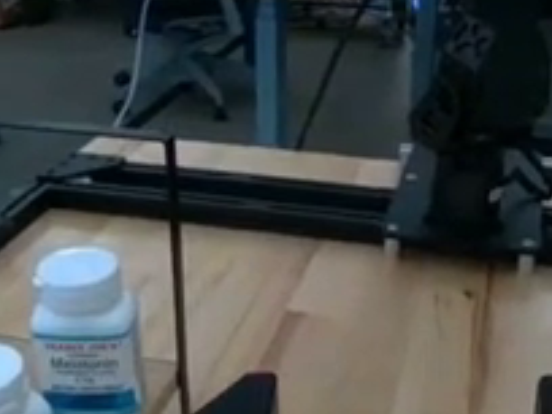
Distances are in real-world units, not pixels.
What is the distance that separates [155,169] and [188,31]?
290.2 cm

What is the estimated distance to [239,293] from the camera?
65.9 centimetres

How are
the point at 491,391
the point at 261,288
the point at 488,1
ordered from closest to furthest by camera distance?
the point at 491,391 → the point at 488,1 → the point at 261,288

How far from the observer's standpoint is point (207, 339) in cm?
60.6

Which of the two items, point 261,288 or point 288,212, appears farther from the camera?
point 288,212

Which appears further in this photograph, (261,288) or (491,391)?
(261,288)

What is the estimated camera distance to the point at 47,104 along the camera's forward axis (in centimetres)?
368.4

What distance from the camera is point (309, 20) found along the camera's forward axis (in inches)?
175.39

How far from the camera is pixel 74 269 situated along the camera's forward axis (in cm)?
42.8

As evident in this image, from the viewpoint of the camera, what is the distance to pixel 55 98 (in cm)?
371.3

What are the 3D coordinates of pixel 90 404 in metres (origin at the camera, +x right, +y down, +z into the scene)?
(-0.093, 0.100, 0.444)

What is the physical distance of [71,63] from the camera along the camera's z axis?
4.183 m

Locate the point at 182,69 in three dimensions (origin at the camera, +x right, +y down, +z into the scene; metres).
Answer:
(-0.362, -0.544, 3.581)

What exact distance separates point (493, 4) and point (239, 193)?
29.5 cm

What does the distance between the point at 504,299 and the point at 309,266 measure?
0.507 feet

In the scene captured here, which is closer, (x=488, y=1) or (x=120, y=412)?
(x=120, y=412)

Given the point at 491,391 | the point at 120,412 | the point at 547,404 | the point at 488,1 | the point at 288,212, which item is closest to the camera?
the point at 547,404

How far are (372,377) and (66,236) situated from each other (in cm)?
31.2

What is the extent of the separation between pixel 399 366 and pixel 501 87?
21.6cm

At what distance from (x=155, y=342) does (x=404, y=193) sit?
0.263 m

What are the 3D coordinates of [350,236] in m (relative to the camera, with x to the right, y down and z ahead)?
(0.064, 0.026, 0.734)

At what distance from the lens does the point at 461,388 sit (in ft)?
1.793

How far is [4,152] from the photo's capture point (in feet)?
11.032
